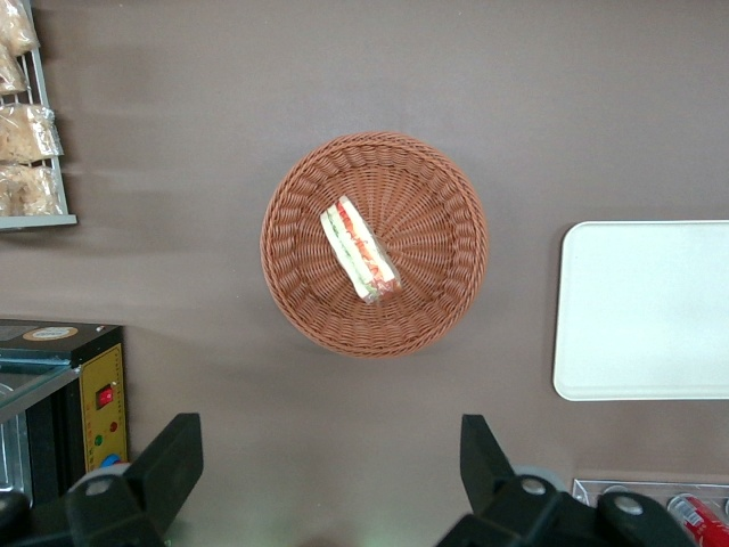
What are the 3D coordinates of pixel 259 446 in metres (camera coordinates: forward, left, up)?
(0.683, 0.168, -0.259)

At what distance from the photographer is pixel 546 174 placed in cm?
61.2

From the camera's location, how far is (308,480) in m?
0.693

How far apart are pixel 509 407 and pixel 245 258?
1.487 feet

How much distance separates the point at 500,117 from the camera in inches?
23.60

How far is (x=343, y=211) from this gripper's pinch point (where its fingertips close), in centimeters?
43.1

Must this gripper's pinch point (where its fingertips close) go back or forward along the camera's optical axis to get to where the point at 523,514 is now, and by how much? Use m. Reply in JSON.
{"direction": "back", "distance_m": 0.070}

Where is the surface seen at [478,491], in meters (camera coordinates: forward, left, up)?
(0.124, -0.031, -0.060)

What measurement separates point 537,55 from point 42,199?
0.682 m

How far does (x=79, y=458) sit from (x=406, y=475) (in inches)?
17.91

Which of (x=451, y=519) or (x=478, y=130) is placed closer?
(x=478, y=130)

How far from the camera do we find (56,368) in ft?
1.725

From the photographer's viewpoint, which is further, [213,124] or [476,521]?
[213,124]

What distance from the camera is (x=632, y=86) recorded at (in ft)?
1.940

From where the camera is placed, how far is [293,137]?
60.5 cm

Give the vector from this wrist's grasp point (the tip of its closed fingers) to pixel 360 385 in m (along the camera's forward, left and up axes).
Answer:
(0.502, -0.001, -0.108)

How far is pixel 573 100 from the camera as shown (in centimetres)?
59.5

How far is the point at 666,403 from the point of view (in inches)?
26.30

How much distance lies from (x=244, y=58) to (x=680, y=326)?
72.5 centimetres

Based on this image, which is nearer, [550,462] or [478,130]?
[478,130]

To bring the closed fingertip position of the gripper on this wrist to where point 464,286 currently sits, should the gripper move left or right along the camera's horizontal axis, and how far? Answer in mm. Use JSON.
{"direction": "right", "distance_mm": 141}

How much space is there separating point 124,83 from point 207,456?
1.820 ft

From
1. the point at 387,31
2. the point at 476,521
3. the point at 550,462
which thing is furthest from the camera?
the point at 550,462

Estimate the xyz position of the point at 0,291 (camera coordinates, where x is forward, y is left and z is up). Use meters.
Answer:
(0.643, 0.537, -0.017)

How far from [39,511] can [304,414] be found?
1.937 feet

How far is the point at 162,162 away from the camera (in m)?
0.611

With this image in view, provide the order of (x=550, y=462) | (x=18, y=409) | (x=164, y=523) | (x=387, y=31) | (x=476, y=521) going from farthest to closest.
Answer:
1. (x=550, y=462)
2. (x=387, y=31)
3. (x=18, y=409)
4. (x=164, y=523)
5. (x=476, y=521)
